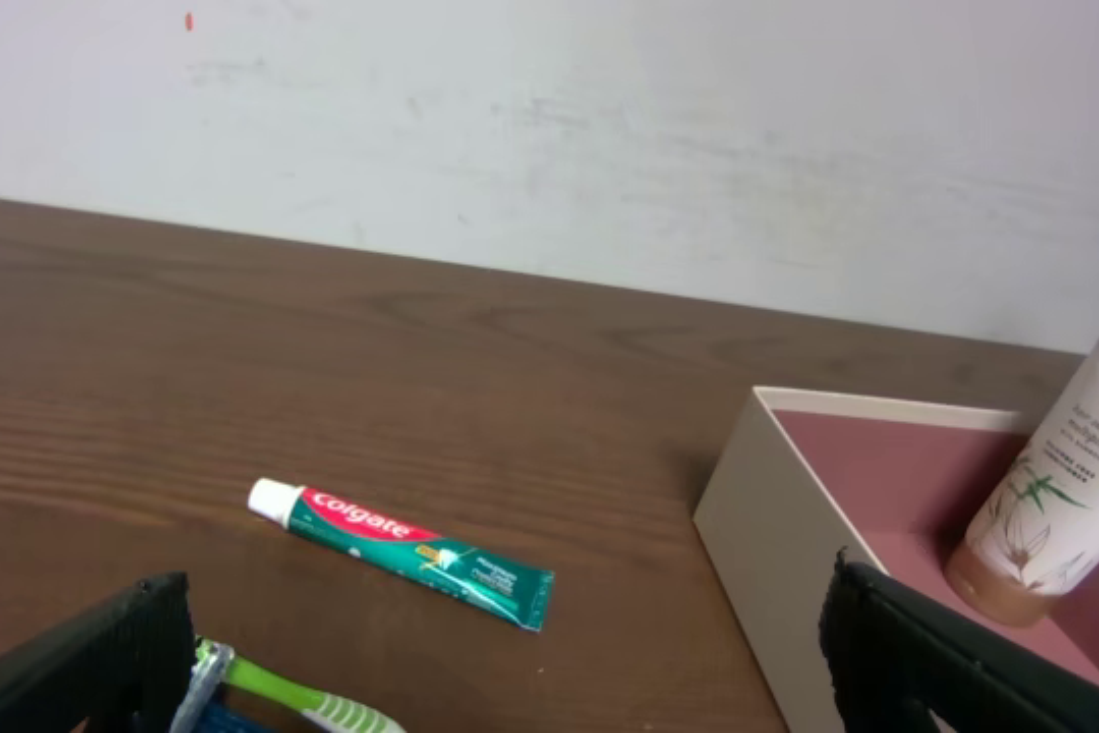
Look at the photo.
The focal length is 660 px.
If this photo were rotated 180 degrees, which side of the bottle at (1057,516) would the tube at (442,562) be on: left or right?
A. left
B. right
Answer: B. right
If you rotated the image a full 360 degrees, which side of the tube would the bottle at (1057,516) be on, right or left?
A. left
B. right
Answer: B. right
